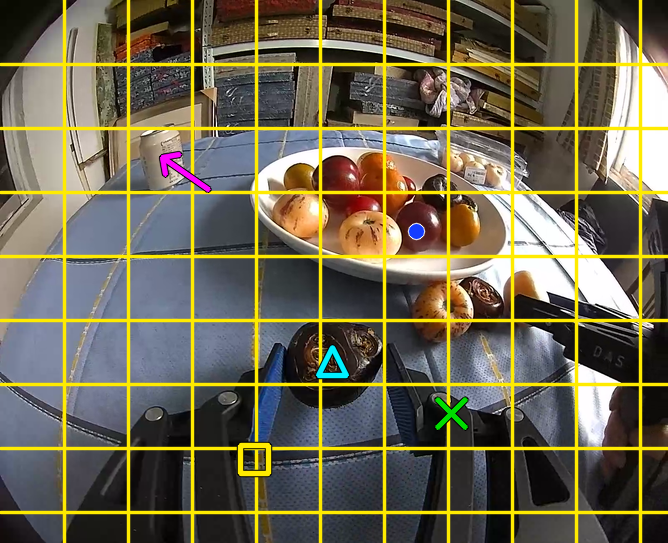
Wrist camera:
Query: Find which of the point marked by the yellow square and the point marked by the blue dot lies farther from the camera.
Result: The point marked by the blue dot
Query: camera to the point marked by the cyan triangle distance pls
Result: 109 millimeters
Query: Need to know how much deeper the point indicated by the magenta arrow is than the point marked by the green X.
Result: 187 millimeters
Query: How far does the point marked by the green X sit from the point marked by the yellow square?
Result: 99 millimeters
